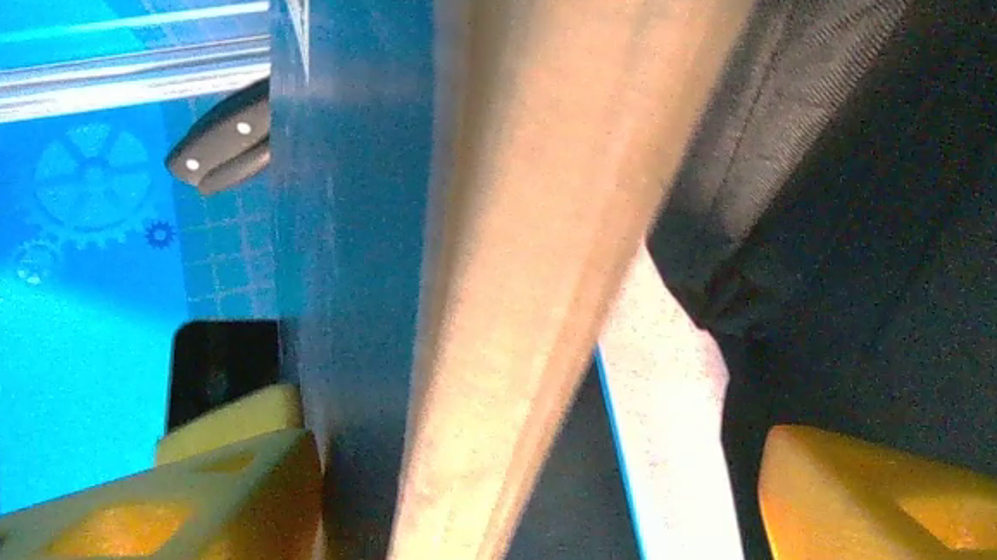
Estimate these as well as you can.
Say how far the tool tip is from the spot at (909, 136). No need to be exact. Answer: 0.11 metres
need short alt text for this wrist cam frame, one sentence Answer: Blurry wrist-camera view of orange gripper fingers, with a dark riveted handle over a bright blue gear-print surface on the left.
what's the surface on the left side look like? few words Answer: bright blue mat with gear print
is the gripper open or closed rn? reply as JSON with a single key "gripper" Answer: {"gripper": "open"}
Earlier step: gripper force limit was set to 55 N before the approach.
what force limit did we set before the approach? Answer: 55 N
